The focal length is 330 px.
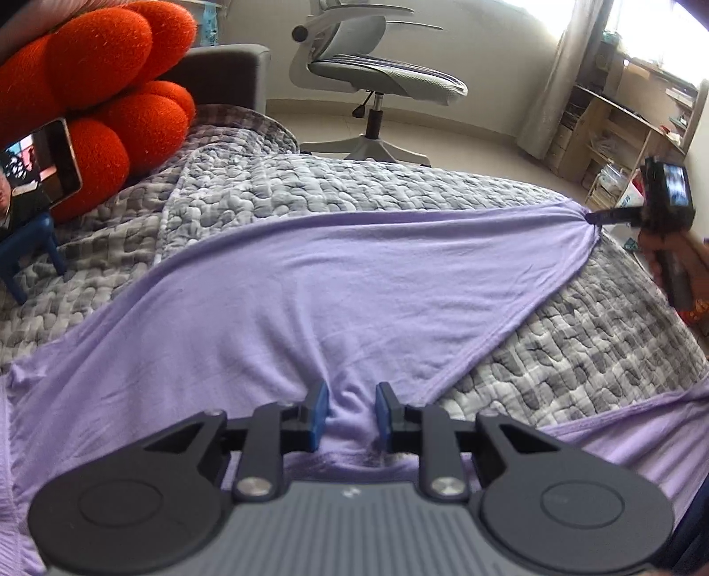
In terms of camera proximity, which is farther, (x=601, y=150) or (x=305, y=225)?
(x=601, y=150)

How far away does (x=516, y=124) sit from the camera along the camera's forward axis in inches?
72.50

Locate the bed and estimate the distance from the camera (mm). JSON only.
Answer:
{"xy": [597, 355], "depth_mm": 220}

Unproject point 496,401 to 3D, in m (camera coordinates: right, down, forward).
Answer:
(0.089, 0.054, 0.183)

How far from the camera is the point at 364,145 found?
42.53 inches

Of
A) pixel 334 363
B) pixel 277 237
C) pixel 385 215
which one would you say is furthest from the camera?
pixel 385 215

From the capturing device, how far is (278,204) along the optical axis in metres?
0.269

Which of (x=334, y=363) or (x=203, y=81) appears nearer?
(x=334, y=363)

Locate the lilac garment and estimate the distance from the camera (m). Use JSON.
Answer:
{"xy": [336, 284], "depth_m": 0.215}

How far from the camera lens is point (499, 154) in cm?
175.5

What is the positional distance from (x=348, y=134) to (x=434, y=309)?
5.168 feet

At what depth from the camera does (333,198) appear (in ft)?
0.946

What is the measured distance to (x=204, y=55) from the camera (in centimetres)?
38.6

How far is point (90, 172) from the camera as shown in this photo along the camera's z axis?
22.8 centimetres

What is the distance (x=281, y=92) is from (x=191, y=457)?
205.0 centimetres

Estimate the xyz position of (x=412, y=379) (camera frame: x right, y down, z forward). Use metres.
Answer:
(0.034, 0.037, 0.179)

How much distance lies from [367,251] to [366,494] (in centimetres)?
20.6

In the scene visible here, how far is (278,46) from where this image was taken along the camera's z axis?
1.369 metres

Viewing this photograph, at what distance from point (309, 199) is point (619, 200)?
1906 millimetres
